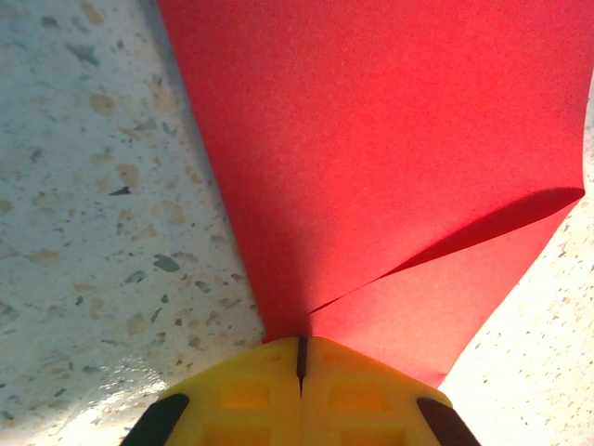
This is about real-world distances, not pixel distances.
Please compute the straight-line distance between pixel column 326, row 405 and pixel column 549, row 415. 8.0 inches.
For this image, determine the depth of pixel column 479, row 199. 3.6 inches.
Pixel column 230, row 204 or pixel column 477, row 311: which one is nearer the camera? Pixel column 230, row 204.
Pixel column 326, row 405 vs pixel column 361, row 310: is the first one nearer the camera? Yes.
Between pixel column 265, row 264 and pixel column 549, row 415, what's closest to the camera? Pixel column 265, row 264.
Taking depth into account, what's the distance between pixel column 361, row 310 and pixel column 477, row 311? 1.9 inches.
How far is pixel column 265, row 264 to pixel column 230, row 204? 0.6 inches.
